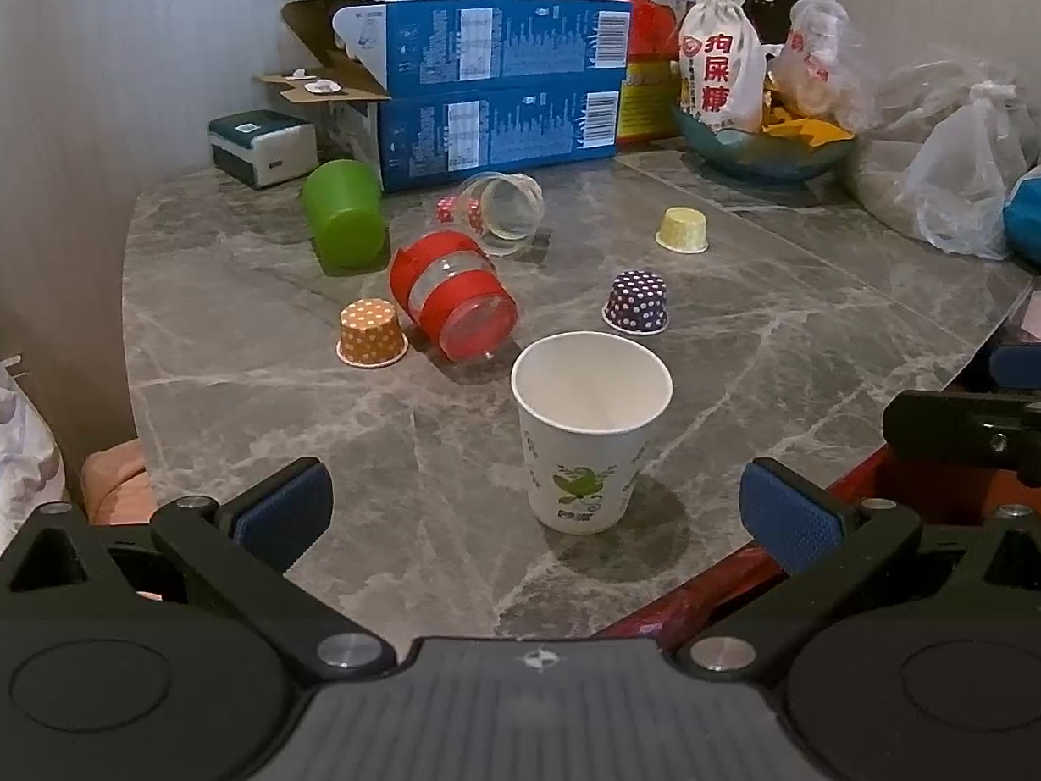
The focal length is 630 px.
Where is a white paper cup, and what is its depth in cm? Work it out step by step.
Pixel: (588, 392)
Endpoints: (537, 516), (611, 334)
Apparent span = √((611 − 537)² + (516 − 334)²) = 196 px
Physical span ≈ 9.5 cm
Distance = focal length × physical span ÷ apparent span = 630 × 9.5 ÷ 196 = 30.5 cm
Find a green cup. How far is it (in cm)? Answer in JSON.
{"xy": [339, 193], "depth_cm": 49.9}
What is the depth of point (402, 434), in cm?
35.1
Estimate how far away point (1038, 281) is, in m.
0.565
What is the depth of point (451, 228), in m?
0.568
